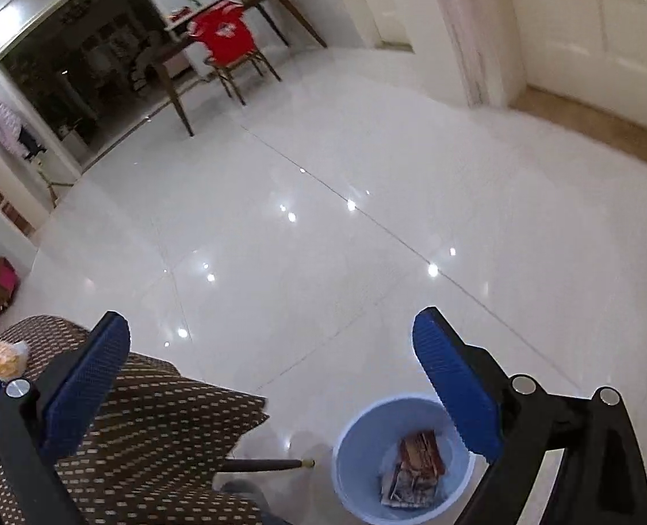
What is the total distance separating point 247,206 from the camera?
1.648 metres

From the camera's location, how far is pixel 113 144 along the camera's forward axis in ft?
12.468

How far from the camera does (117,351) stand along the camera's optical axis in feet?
0.295

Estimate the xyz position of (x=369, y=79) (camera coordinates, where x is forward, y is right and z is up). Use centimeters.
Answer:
(200.5, 31.8, 112.2)

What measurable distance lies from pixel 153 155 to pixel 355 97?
73.04 inches

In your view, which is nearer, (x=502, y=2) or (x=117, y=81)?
(x=502, y=2)

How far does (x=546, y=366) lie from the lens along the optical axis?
73.3cm

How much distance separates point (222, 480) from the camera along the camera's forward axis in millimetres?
833

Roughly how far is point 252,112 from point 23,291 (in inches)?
97.29

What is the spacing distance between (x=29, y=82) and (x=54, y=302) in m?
3.541

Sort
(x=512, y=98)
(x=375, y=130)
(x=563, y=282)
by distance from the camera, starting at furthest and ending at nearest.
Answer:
1. (x=375, y=130)
2. (x=512, y=98)
3. (x=563, y=282)

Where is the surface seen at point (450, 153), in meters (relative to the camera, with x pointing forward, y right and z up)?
(1.323, 0.520, 0.419)

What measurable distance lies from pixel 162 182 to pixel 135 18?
10.993ft

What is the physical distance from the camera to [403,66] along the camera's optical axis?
6.385 feet

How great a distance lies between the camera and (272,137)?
6.554 ft

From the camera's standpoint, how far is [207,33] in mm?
2088

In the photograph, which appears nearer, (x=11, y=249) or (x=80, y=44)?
(x=11, y=249)

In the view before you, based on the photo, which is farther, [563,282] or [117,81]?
[117,81]

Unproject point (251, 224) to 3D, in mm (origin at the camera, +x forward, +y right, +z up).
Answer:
(1543, -318, 168)

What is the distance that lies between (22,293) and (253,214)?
234.2 centimetres

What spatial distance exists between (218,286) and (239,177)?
0.739 m

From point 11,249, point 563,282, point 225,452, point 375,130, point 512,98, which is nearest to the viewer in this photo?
point 225,452

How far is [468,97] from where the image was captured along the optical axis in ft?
4.515
